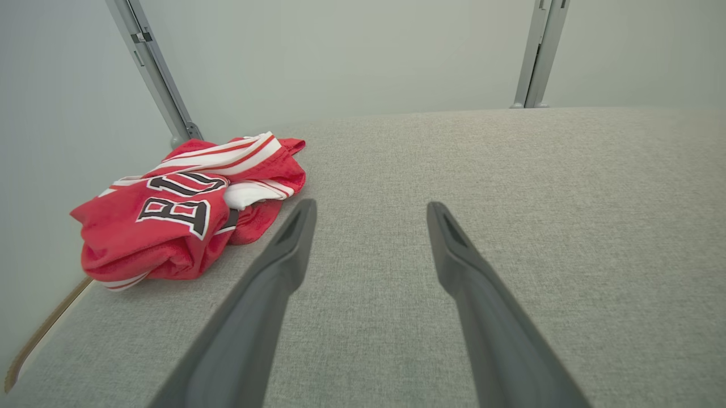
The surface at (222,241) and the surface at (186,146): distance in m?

~0.135 m

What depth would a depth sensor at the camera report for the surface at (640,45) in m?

~0.640 m

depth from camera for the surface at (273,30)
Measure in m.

~0.692 m

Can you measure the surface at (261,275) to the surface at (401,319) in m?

~0.129 m

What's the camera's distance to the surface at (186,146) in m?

~0.282 m

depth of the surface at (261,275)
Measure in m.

~0.070 m

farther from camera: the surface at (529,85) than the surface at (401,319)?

yes

